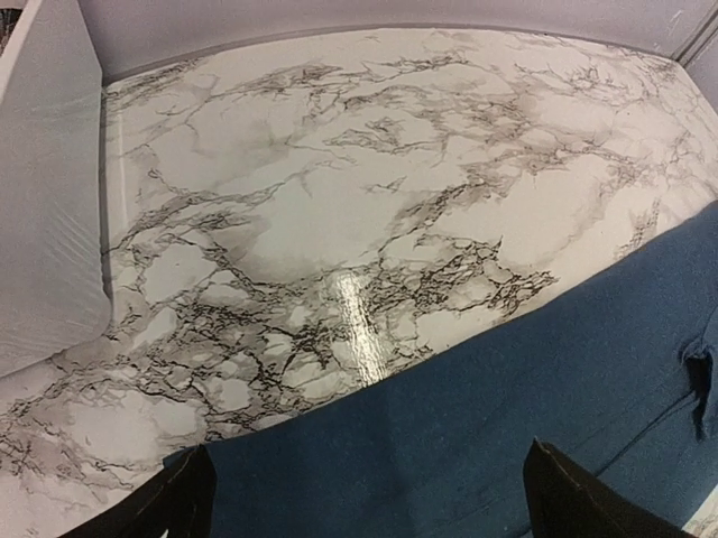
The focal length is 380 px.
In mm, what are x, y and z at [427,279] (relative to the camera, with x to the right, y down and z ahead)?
(44, 2, 267)

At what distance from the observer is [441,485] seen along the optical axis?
21.4cm

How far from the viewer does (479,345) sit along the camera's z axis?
25.1 cm

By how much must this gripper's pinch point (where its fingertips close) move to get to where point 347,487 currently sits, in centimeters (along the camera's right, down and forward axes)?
(-1.3, 7.7, 11.7)

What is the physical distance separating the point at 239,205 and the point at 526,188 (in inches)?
9.45

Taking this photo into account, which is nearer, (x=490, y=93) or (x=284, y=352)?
(x=284, y=352)

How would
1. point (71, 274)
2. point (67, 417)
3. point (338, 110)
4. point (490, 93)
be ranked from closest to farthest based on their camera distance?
point (71, 274) < point (67, 417) < point (338, 110) < point (490, 93)

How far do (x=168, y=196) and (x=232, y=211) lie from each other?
2.32 inches

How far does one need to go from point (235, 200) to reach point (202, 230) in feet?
0.112

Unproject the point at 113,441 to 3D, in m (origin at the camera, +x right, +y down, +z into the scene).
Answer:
(-0.175, 0.114, 0.205)

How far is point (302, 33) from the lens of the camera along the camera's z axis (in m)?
0.351

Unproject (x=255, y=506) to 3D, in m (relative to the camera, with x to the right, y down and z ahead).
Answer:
(-0.069, 0.143, 0.199)

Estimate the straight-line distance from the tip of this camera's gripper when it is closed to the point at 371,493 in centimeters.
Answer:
14.3

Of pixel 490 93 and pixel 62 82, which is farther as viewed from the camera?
pixel 490 93

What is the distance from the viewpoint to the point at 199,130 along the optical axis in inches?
11.59

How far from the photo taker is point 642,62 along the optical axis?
1.436 ft

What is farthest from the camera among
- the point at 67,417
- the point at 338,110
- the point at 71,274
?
the point at 338,110

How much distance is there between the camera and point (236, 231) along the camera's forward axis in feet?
0.872

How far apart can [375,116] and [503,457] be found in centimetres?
29.2

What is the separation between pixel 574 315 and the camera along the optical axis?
0.868 feet

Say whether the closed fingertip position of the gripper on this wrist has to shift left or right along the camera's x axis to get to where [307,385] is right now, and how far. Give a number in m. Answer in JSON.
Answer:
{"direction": "left", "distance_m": 0.038}

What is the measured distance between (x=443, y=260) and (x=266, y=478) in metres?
0.193

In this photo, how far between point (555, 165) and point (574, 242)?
0.082 m

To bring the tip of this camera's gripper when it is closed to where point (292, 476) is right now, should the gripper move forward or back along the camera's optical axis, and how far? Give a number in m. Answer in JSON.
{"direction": "forward", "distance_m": 0.116}

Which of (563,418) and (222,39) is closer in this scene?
(563,418)

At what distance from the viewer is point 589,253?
0.291 meters

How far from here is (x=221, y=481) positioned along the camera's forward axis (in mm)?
203
